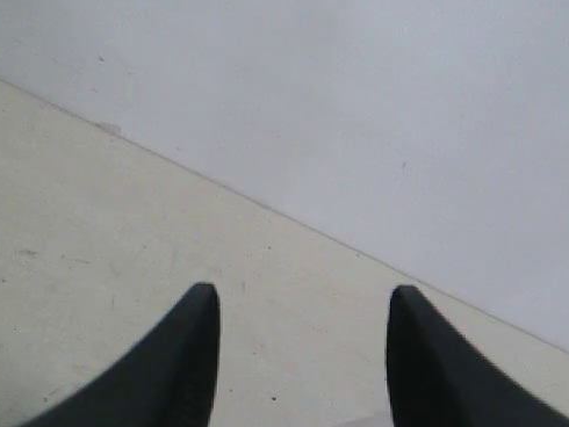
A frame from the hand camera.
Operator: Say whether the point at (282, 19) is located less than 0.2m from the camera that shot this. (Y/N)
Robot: N
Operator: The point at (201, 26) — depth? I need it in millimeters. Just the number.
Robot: 345
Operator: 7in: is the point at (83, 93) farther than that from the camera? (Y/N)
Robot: Y
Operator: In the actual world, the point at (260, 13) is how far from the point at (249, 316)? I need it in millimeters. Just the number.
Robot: 192
